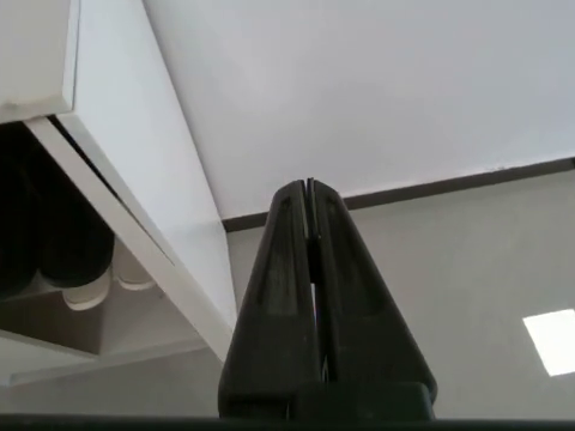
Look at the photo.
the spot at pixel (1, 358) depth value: 66.1 cm.
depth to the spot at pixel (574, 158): 105.0 cm.
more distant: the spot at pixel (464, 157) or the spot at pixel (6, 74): The spot at pixel (464, 157).
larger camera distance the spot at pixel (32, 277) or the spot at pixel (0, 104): The spot at pixel (32, 277).
